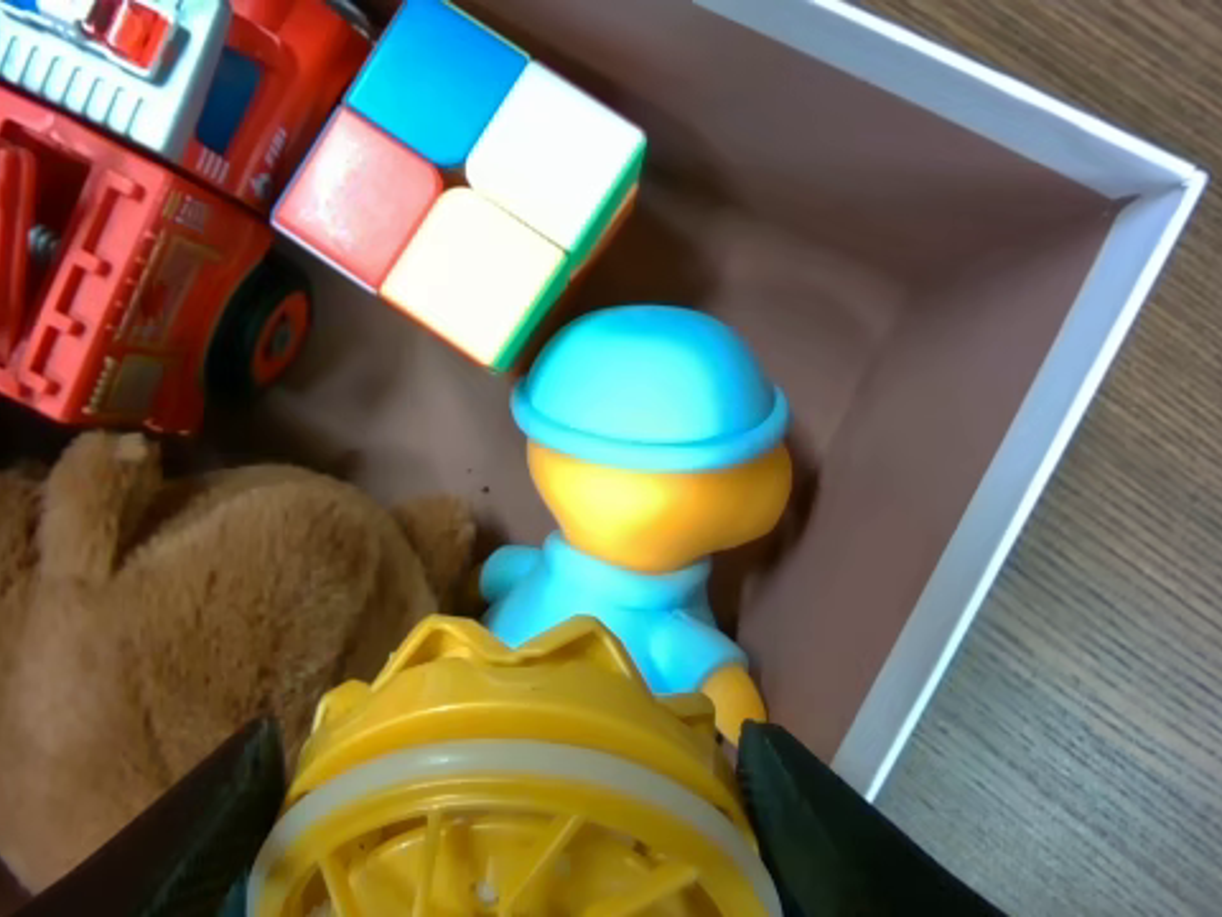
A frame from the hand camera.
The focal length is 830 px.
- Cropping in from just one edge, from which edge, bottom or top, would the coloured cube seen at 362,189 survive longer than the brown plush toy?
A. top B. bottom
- B. bottom
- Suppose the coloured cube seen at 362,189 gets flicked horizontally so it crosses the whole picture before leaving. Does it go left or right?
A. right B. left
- A. right
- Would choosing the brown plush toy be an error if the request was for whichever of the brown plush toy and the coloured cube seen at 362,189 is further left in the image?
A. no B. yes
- A. no
